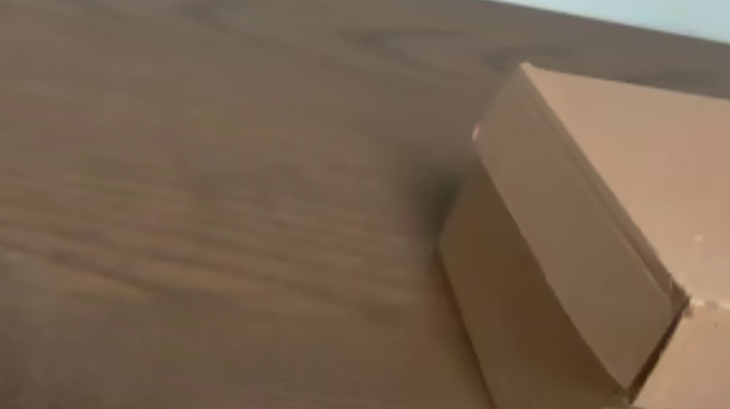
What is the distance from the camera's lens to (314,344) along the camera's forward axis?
32.6cm

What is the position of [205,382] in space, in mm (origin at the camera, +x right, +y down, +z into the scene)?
(-59, 65, 296)

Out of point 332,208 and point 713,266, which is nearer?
point 713,266

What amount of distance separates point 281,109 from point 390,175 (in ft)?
0.237

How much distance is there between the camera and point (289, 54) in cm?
50.2

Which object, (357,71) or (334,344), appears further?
(357,71)

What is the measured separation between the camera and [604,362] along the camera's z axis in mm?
261

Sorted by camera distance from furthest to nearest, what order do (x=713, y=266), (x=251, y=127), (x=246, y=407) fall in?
1. (x=251, y=127)
2. (x=246, y=407)
3. (x=713, y=266)

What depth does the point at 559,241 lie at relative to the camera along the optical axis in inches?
11.39

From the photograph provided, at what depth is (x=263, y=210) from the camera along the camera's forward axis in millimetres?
381

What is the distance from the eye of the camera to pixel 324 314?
1.121 feet

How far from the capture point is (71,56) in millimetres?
431

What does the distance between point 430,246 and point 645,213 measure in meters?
0.144

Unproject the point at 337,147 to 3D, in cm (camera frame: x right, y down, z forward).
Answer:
(-1.6, -3.0, 44.0)

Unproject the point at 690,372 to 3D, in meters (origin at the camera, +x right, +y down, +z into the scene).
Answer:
(0.091, 0.048, 0.248)

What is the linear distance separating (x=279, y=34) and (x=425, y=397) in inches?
10.95

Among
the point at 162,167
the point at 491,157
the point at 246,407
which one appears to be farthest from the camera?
the point at 162,167

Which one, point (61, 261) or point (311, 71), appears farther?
point (311, 71)

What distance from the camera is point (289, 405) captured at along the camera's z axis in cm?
30.0

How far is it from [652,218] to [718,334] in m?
0.040

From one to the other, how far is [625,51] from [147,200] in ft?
1.428

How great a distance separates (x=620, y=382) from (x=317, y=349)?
118 millimetres

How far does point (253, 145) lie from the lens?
41.7cm
